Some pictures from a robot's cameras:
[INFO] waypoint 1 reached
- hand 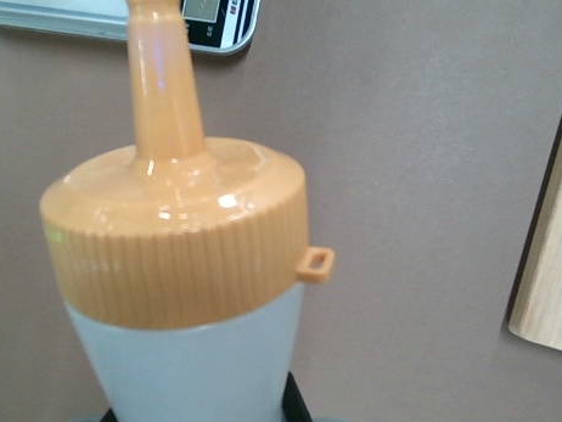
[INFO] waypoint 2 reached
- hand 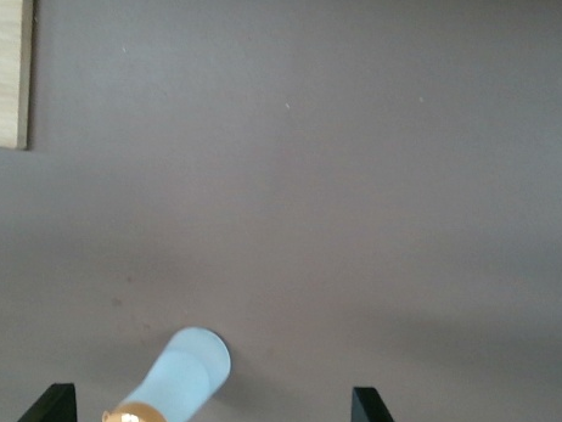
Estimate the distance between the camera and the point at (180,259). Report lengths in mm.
483
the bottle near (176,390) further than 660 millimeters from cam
No.
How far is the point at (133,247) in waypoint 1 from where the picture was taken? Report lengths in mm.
69
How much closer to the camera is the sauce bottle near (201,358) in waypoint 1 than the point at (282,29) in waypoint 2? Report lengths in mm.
353
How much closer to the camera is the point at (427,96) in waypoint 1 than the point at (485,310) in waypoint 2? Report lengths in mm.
147
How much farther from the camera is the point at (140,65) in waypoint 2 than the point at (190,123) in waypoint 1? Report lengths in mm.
381
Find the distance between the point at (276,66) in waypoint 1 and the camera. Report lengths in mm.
298
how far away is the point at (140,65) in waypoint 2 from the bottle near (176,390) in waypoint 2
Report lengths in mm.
311
